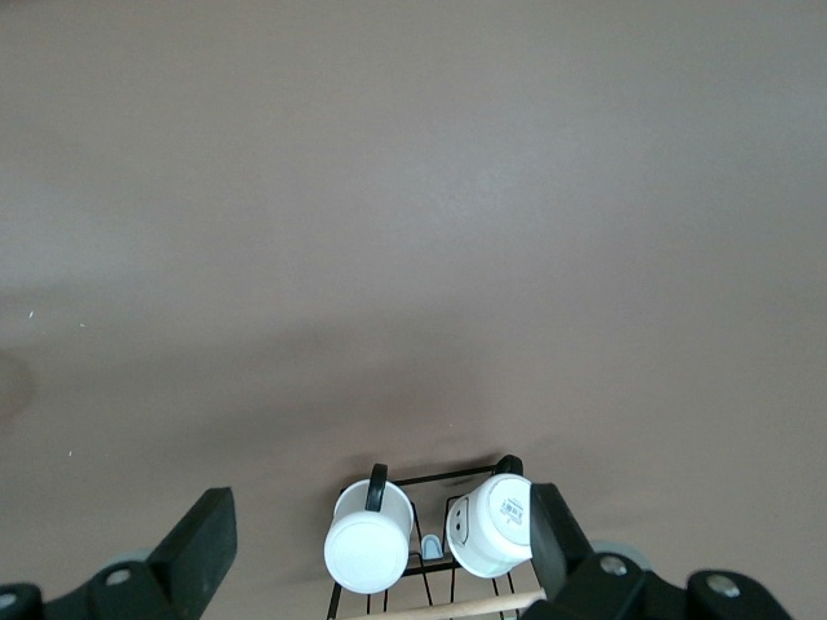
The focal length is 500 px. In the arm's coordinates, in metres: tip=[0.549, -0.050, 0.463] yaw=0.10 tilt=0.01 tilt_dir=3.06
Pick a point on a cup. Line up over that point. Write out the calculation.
Cup: at (368, 536)
Going straight down, the gripper lands at: (407, 317)
Gap right in the image ≈ -0.040 m
Gap up in the image ≈ -0.209 m
Image right, in the arm's axes = (cos(yaw), sin(yaw)) = (cos(0.10), sin(0.10)) = (0.995, 0.100)
Image up, in the arm's axes = (-sin(yaw), cos(yaw)) = (-0.100, 0.995)
Move = gap right * image right + gap up * image up = -0.040 * (0.995, 0.100) + (-0.209) * (-0.100, 0.995) = (-0.019, -0.212) m
New position = tip + move = (0.549, -0.050) + (-0.019, -0.212) = (0.530, -0.262) m
Distance to move = sqrt((-0.019)^2 + (-0.212)^2) = 0.213 m
Lined up already (within 0.02 m)? 0.213 >= 0.02, so no
